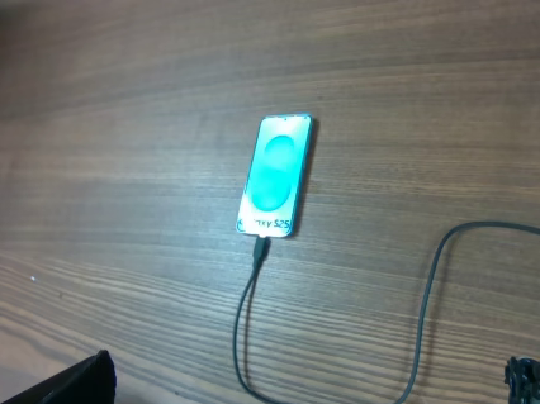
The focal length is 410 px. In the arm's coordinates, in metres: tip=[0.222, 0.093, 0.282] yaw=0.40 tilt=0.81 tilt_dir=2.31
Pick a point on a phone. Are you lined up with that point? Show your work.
Phone: at (270, 200)
Where the gripper would land if lowered straight down: (426, 368)
Gap right in the image ≈ -0.154 m
Gap up in the image ≈ 0.176 m
Image right, in the arm's axes = (cos(yaw), sin(yaw)) = (cos(0.40), sin(0.40)) = (0.921, 0.389)
Image up, in the arm's axes = (-sin(yaw), cos(yaw)) = (-0.389, 0.921)
Move = gap right * image right + gap up * image up = -0.154 * (0.921, 0.389) + 0.176 * (-0.389, 0.921) = (-0.210, 0.102) m
Target = tip + move = (0.222, 0.093) + (-0.210, 0.102) = (0.012, 0.195) m
Distance to move = sqrt((-0.210)^2 + 0.102^2) = 0.233 m
Lined up (within 0.02 m)? 0.233 >= 0.02, so no
